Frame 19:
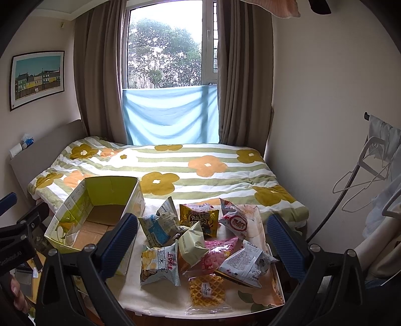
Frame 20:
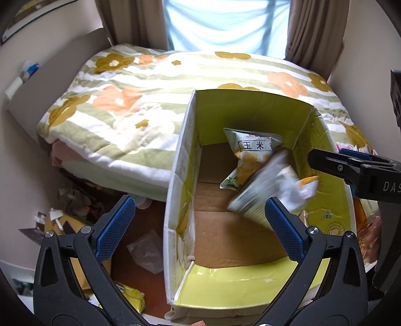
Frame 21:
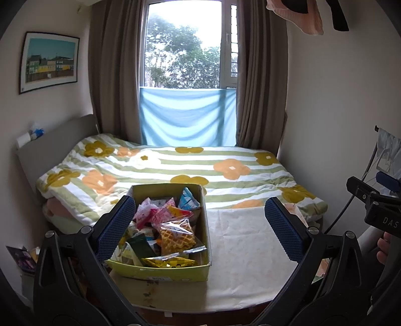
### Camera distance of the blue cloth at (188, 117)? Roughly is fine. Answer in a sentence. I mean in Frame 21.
The distance between the lens and the blue cloth at (188, 117) is 162 centimeters.

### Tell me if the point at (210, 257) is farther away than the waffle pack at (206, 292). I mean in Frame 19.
Yes.

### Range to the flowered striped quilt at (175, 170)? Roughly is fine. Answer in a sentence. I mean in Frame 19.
Looking through the camera, the flowered striped quilt at (175, 170) is about 109 centimeters away.

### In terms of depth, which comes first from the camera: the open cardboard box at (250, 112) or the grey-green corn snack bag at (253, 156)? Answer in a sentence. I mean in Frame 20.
Between the open cardboard box at (250, 112) and the grey-green corn snack bag at (253, 156), the one closer to the camera is the grey-green corn snack bag.

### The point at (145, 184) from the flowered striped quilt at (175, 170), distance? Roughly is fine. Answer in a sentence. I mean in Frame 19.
In the real scene, the point at (145, 184) and the flowered striped quilt at (175, 170) are separated by 25 centimeters, point to point.

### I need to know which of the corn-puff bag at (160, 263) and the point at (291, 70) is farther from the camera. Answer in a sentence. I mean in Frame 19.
Comparing the corn-puff bag at (160, 263) with the point at (291, 70), the object at greater depth is the point at (291, 70).

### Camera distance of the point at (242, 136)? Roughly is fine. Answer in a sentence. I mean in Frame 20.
The depth of the point at (242, 136) is 26 centimeters.

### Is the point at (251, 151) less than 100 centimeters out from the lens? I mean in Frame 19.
No.

